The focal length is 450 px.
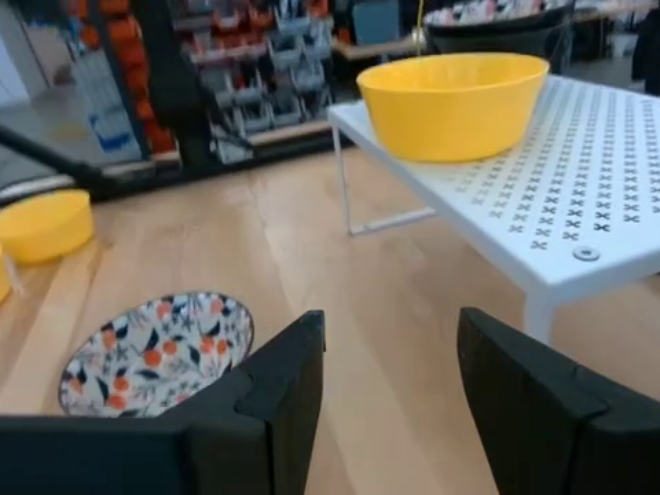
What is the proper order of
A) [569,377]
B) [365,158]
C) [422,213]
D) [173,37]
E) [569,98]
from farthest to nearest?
[365,158] → [173,37] → [422,213] → [569,98] → [569,377]

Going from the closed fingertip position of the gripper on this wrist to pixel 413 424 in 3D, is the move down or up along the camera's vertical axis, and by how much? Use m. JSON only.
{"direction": "down", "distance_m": 0.091}

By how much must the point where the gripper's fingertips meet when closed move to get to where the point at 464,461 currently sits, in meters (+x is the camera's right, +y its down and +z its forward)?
(0.062, 0.103, 0.142)

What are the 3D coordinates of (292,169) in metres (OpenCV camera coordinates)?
(-0.058, -0.120, 0.693)

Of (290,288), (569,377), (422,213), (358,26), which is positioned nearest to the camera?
(569,377)

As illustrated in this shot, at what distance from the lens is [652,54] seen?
124.91 inches

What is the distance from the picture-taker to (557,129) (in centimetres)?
30.1

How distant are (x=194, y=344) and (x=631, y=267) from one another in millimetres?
284

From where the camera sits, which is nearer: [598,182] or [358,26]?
[598,182]

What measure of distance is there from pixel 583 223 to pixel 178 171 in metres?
0.63

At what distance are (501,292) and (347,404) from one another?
0.552ft

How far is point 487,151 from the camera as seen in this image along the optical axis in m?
0.27

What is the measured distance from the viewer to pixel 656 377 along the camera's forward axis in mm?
277

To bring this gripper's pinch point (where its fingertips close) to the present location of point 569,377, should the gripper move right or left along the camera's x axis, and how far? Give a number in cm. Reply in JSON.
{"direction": "right", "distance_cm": 2.3}

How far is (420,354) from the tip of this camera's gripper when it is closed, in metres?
0.23

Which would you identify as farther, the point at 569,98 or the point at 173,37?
the point at 173,37

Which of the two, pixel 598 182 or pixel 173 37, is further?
pixel 173 37

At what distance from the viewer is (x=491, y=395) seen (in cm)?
8.4

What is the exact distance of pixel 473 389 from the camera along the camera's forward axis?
93 millimetres

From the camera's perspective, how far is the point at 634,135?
0.27 m

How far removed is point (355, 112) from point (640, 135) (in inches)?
8.84

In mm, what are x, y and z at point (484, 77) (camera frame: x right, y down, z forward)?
(113, -123, 321)

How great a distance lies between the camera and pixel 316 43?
2.25 meters

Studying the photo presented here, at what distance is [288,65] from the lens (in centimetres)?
227.3

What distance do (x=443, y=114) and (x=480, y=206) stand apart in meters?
0.07

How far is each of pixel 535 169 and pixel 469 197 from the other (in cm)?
5.2

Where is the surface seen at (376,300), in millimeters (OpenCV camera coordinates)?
(40, 46, 389)
